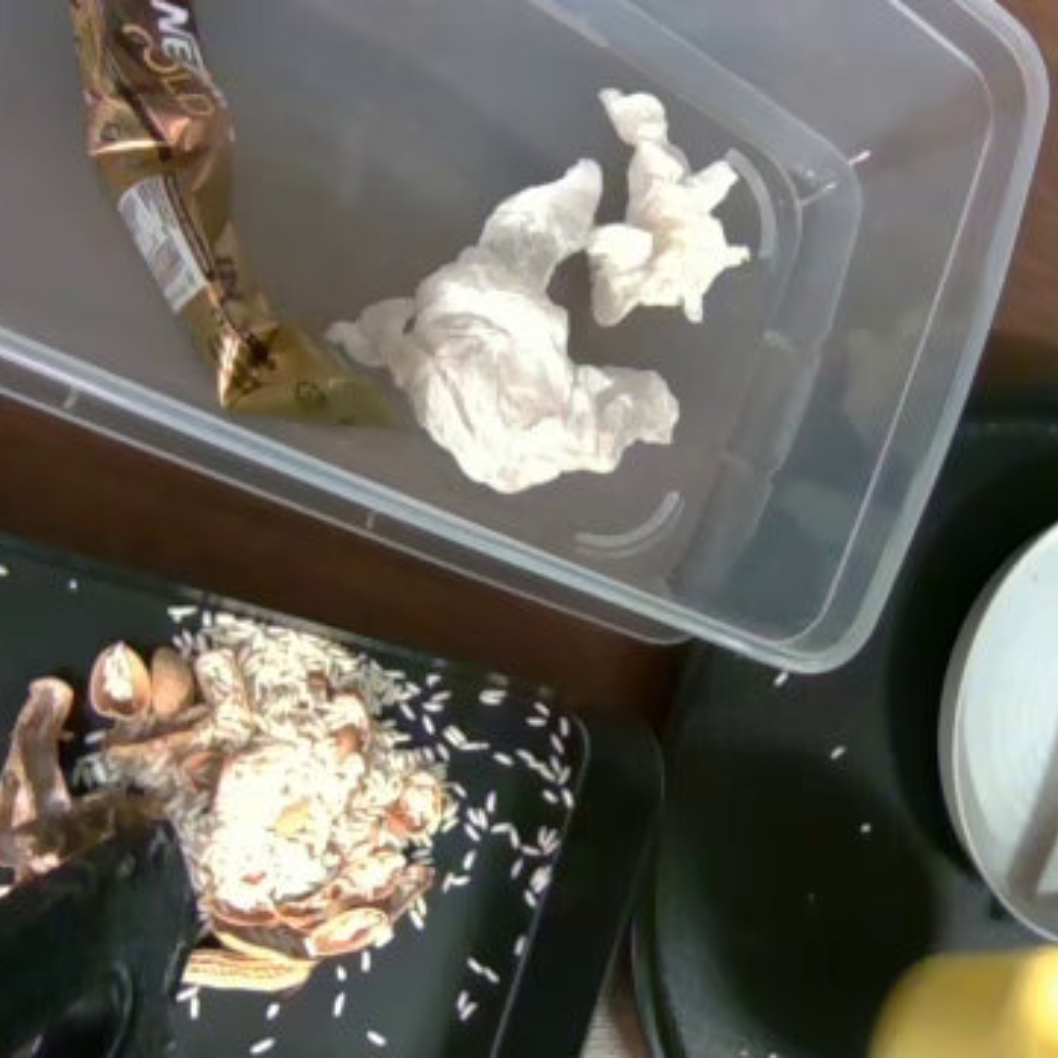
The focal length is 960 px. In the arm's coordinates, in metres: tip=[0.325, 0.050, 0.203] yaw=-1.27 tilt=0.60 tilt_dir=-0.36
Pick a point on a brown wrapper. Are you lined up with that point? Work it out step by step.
Brown wrapper: at (163, 148)
Going straight down, the gripper lands at: (387, 643)
Error right in the picture: about -0.061 m
Error up in the picture: about 0.128 m
Picture right, in the arm's axes = (cos(yaw), sin(yaw)) = (cos(-1.27), sin(-1.27)) = (0.296, -0.955)
Picture up, in the arm's axes = (-sin(yaw), cos(yaw)) = (0.955, 0.296)
Move = error right * picture right + error up * picture up = -0.061 * (0.296, -0.955) + 0.128 * (0.955, 0.296) = (0.104, 0.096) m
Goal = tip + move = (0.325, 0.050) + (0.104, 0.096) = (0.429, 0.146) m
Distance to move = sqrt(0.104^2 + 0.096^2) = 0.142 m
Lined up (within 0.02 m)? 0.142 >= 0.02, so no
